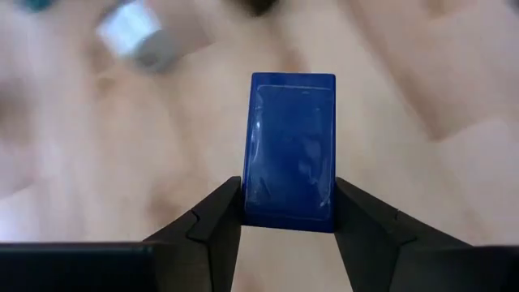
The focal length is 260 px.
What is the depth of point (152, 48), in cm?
15.5
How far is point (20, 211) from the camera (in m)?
0.160
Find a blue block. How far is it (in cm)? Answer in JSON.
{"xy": [289, 169], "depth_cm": 9.9}
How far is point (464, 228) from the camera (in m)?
0.133
